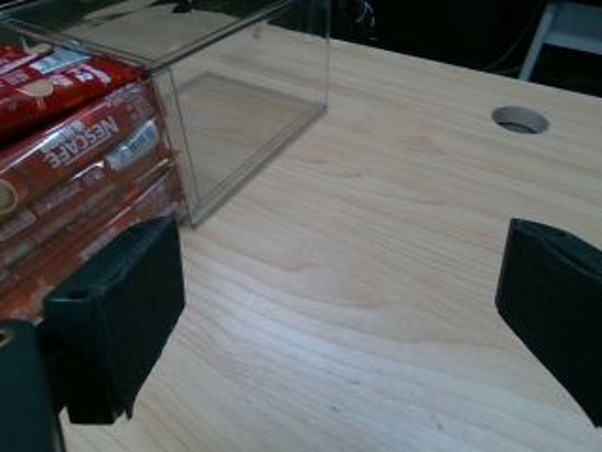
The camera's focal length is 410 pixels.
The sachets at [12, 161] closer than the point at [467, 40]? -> yes
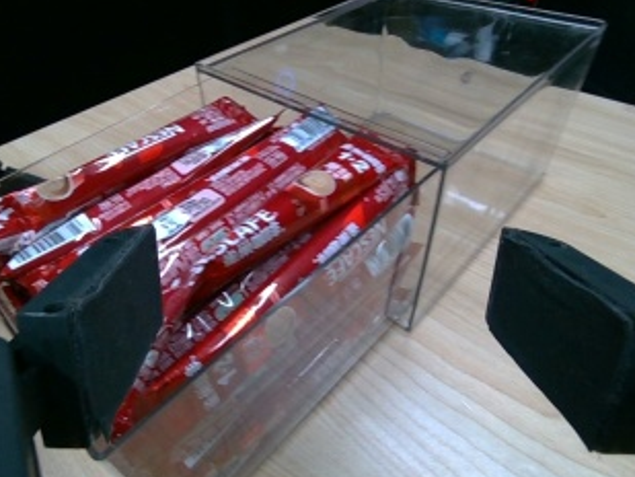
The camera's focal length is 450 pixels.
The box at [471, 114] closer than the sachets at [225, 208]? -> no
